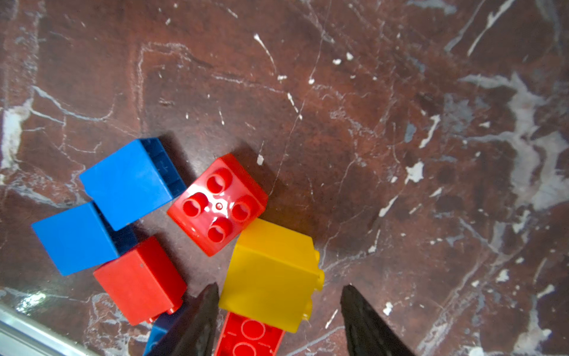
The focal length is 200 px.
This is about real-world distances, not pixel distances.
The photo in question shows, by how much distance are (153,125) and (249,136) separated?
52mm

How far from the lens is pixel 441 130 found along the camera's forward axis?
102mm

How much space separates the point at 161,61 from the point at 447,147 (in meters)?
0.15

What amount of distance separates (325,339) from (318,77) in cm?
15.1

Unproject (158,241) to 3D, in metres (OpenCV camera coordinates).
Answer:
(-0.073, 0.036, 0.124)

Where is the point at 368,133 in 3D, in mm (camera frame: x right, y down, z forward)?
(47, -22, 104)

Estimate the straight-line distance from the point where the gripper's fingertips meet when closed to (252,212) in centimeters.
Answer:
3.7

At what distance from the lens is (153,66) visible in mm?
102

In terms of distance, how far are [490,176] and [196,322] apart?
15.3 cm

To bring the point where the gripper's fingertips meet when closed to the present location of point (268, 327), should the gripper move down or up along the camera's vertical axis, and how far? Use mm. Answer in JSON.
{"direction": "down", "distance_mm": 25}

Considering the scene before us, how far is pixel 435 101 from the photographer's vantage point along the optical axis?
0.10m

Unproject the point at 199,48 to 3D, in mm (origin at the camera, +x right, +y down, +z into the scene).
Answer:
(-39, -60, 99)

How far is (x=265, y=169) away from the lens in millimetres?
111

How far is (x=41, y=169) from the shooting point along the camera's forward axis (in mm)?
117

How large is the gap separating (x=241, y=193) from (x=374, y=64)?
87 mm

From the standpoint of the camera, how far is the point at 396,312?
12.6 centimetres

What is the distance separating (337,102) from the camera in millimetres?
101

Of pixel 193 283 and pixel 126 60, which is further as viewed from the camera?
pixel 193 283

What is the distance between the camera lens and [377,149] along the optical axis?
0.346 feet

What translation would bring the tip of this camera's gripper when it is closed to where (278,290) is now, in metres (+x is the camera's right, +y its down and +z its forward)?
(0.001, -0.004, -0.005)

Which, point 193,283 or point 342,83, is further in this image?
point 193,283

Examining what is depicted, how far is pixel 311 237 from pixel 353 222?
0.03m

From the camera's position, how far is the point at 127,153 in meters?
0.10

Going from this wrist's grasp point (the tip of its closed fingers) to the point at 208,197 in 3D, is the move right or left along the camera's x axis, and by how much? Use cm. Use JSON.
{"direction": "left", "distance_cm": 3.2}
